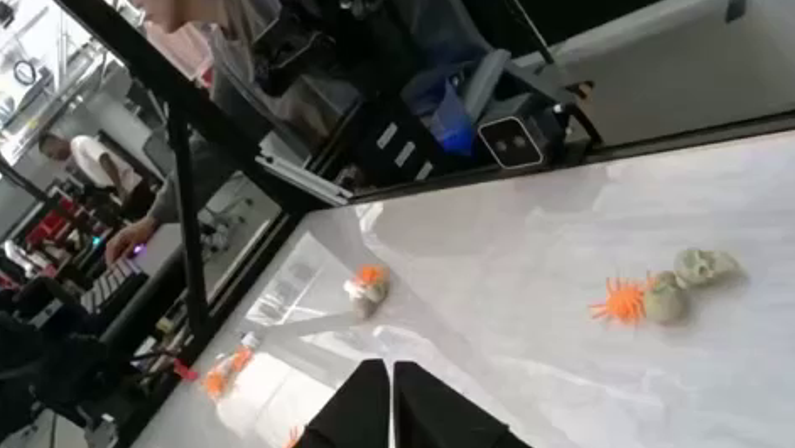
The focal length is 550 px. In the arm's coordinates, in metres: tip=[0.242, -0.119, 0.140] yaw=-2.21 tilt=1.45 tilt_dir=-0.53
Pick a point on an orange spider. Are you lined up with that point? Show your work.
Orange spider: pixel (623, 308)
Spot straight below the gripper: below the picture
Error right in the picture ~ 0.045 m
Error up in the picture ~ 0.147 m
Picture right, in the arm's axes = (cos(yaw), sin(yaw)) = (cos(-2.21), sin(-2.21)) = (-0.597, -0.803)
Picture up, in the arm's axes = (-sin(yaw), cos(yaw)) = (0.803, -0.597)
Move = error right * picture right + error up * picture up = 0.045 * (-0.597, -0.803) + 0.147 * (0.803, -0.597) = (0.091, -0.124) m
New position = tip + move = (0.242, -0.119) + (0.091, -0.124) = (0.333, -0.243) m
Distance to move = sqrt(0.091**2 + (-0.124)**2) = 0.154 m
Lined up (within 0.02 m)? 0.154 >= 0.02, so no
